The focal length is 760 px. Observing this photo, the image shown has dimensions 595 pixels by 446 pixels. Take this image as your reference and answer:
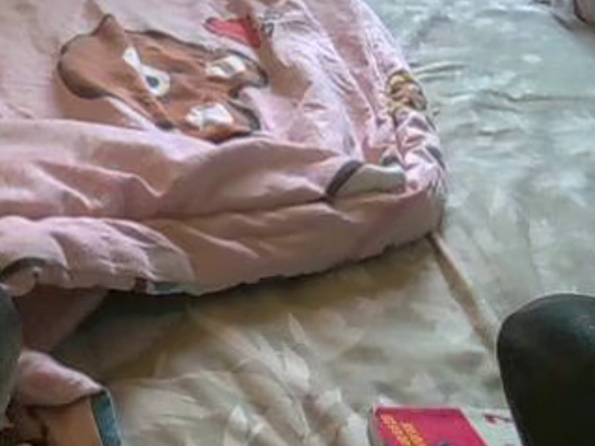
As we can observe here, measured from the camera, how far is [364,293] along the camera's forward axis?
20.51 inches

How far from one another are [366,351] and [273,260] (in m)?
0.083

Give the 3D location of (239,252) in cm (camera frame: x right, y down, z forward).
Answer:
(-3.7, 1.9, 47.7)

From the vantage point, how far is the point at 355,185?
0.532m

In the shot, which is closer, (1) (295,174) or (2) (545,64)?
(1) (295,174)

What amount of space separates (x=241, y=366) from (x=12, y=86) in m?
0.351

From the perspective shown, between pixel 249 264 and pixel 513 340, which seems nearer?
pixel 513 340

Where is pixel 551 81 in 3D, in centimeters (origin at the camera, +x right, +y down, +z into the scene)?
(26.8, -14.9, 86.1)

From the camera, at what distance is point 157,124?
0.617m

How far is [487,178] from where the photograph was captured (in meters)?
0.674

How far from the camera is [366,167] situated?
0.538m

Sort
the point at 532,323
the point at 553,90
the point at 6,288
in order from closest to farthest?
the point at 532,323 < the point at 6,288 < the point at 553,90

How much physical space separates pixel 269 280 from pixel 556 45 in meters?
0.581

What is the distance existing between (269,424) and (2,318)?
0.337m

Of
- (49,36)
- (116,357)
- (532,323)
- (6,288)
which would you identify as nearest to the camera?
(532,323)

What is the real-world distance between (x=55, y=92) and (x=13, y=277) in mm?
336

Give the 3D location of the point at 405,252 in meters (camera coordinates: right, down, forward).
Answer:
(0.077, 0.023, 0.566)

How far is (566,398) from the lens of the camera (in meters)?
0.089

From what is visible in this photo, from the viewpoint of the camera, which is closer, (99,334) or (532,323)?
(532,323)

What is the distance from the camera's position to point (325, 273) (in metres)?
0.532

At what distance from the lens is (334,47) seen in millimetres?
766

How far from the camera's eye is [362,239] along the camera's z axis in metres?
0.530

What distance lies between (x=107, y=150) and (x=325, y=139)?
0.672 feet
